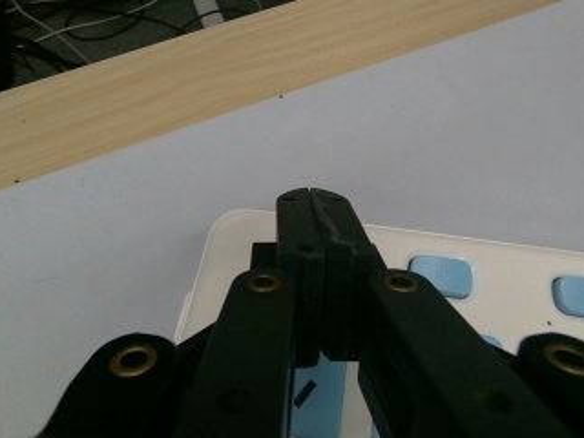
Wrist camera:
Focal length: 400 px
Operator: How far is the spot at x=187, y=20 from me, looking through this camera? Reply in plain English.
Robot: Along the camera's viewing axis, the spot at x=187, y=20 is 113.6 cm out.
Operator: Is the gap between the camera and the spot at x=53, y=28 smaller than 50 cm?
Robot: No.
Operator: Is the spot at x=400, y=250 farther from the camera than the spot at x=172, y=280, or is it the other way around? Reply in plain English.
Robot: Between the spot at x=400, y=250 and the spot at x=172, y=280, the greater distance from the camera belongs to the spot at x=172, y=280.
